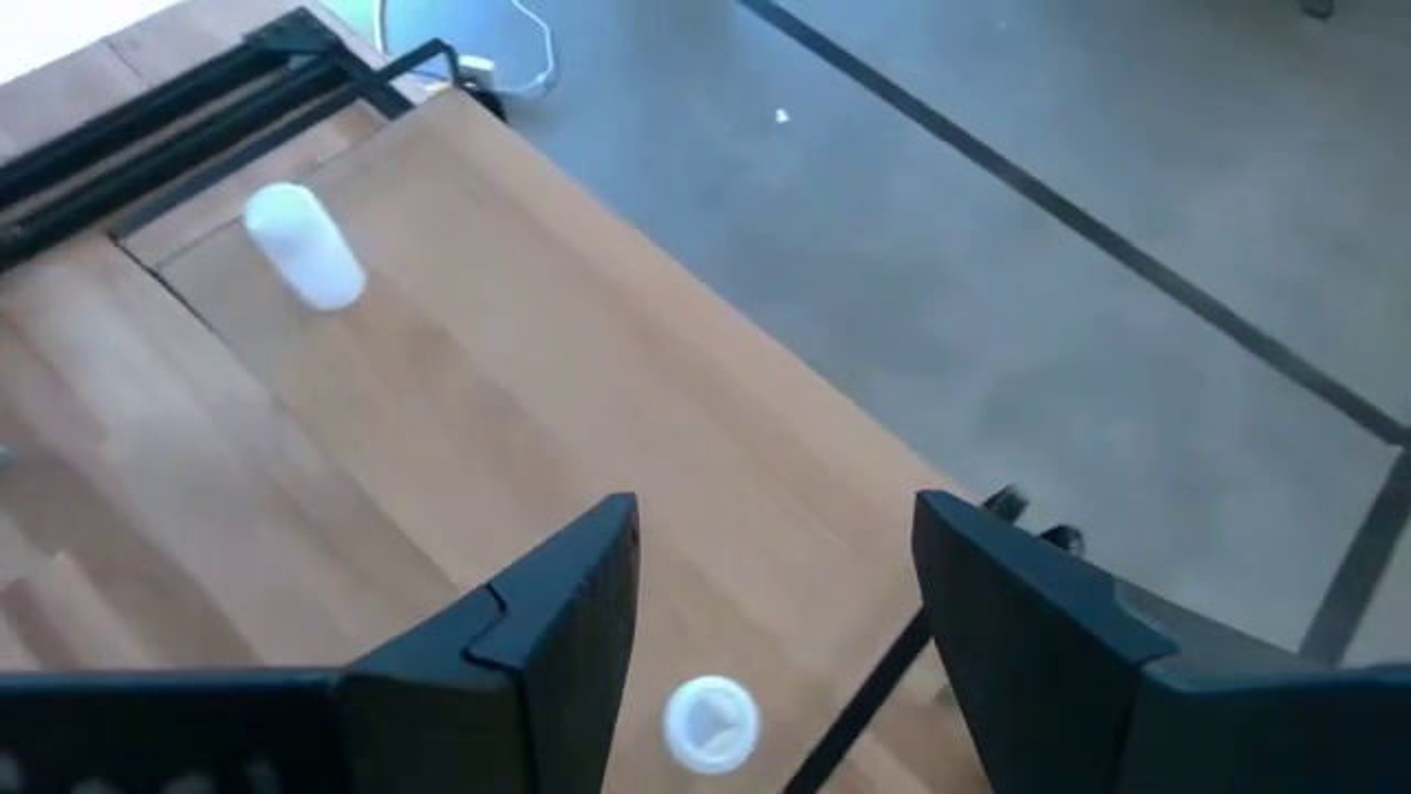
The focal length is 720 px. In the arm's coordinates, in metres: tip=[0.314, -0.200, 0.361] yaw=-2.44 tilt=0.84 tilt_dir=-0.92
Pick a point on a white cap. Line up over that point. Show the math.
White cap: pixel (713, 713)
Going straight down, the gripper lands at: (718, 680)
Gap right in the image: about -0.004 m
Gap up in the image: about -0.017 m
Image right, in the arm's axes = (cos(yaw), sin(yaw)) = (cos(-2.44), sin(-2.44)) = (-0.764, -0.645)
Image up, in the arm's axes = (-sin(yaw), cos(yaw)) = (0.645, -0.764)
Move = gap right * image right + gap up * image up = -0.004 * (-0.764, -0.645) + (-0.017) * (0.645, -0.764) = (-0.008, 0.016) m
New position = tip + move = (0.314, -0.200) + (-0.008, 0.016) = (0.306, -0.184) m
Distance to move = sqrt((-0.008)^2 + 0.016^2) = 0.018 m
Lined up before moving (within 0.02 m)? 0.018 < 0.02, so yes
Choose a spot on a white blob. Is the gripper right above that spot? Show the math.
White blob: pixel (292, 228)
Going straight down, the gripper lands at: (718, 680)
Gap right in the image: about -0.195 m
Gap up in the image: about 0.179 m
Image right, in the arm's axes = (cos(yaw), sin(yaw)) = (cos(-2.44), sin(-2.44)) = (-0.764, -0.645)
Image up, in the arm's axes = (-sin(yaw), cos(yaw)) = (0.645, -0.764)
Move = gap right * image right + gap up * image up = -0.195 * (-0.764, -0.645) + 0.179 * (0.645, -0.764) = (0.264, -0.011) m
New position = tip + move = (0.314, -0.200) + (0.264, -0.011) = (0.578, -0.211) m
Distance to move = sqrt(0.264^2 + (-0.011)^2) = 0.264 m
Lined up (within 0.02 m)? 0.264 >= 0.02, so no
